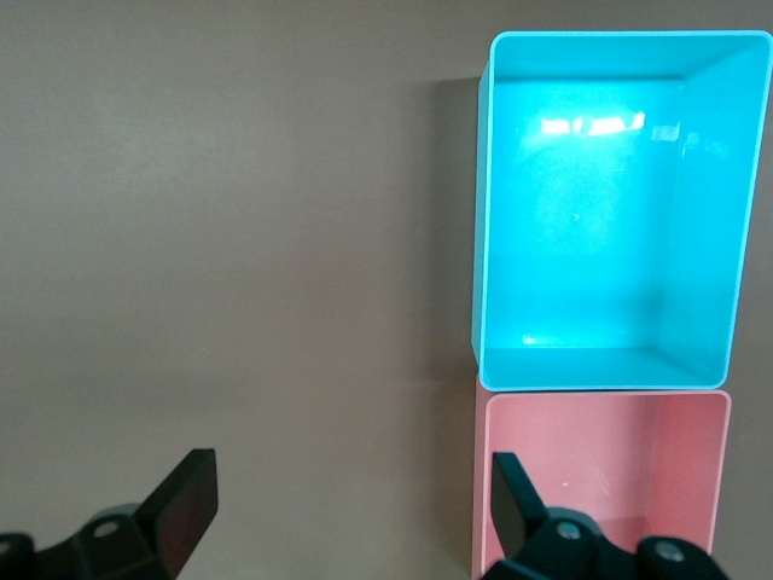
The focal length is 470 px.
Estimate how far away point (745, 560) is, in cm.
59.5
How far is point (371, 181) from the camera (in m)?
0.507
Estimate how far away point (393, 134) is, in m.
0.497
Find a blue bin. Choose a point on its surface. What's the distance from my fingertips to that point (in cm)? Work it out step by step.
Where the fingertips would meet: pixel (358, 462), depth ~ 16.4 cm
Blue bin: pixel (619, 138), depth ~ 50.0 cm
Forward = object depth - fingertip depth = 50.0 - 16.4 = 33.6 cm
Right of the fingertips ~ 25.8 cm
Down from the fingertips ~ -22.5 cm
Total distance = sqrt(forward**2 + right**2 + down**2) = sqrt(33.6**2 + 25.8**2 + (-22.5)**2) = 48.0 cm
